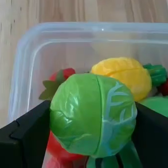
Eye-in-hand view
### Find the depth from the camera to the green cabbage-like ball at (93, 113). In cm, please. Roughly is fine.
about 8 cm

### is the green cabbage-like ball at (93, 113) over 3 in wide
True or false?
false

